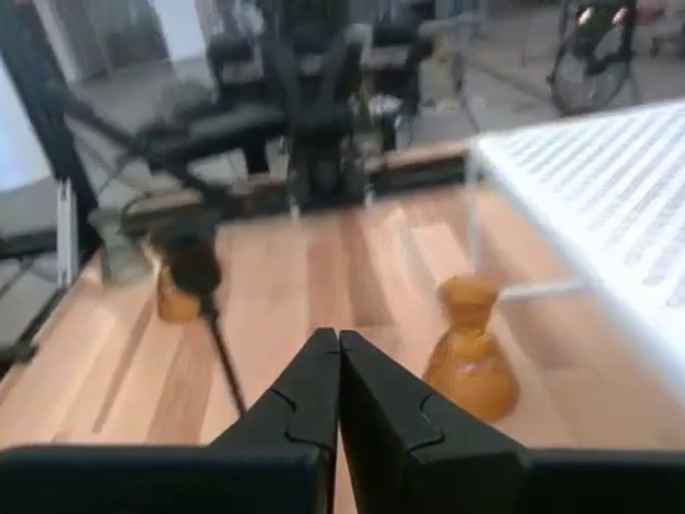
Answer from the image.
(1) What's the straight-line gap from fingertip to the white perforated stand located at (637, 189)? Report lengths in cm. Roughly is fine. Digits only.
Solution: 24
